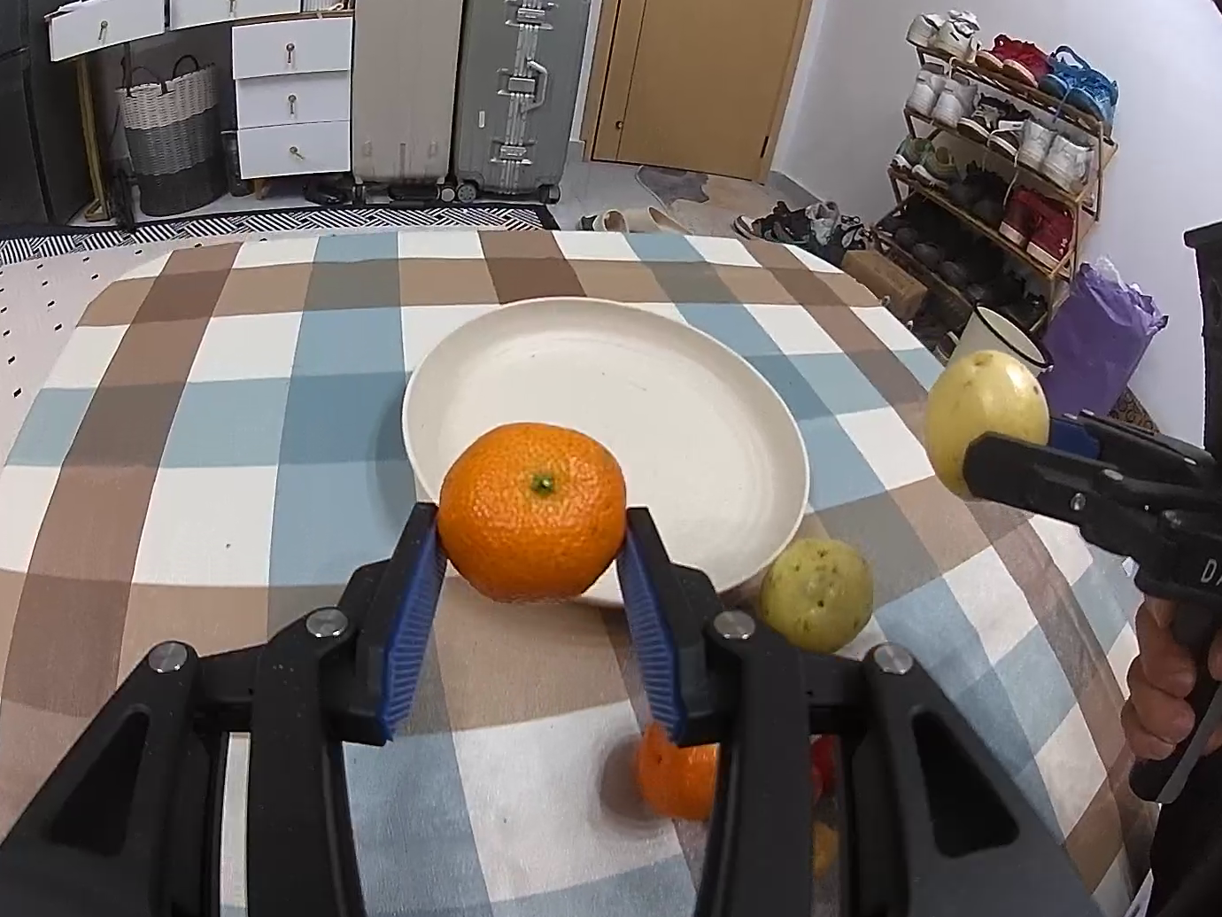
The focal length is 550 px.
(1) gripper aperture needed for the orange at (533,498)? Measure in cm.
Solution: 3.8
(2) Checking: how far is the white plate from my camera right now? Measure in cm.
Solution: 27.6
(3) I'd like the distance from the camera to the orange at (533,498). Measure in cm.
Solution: 10.4
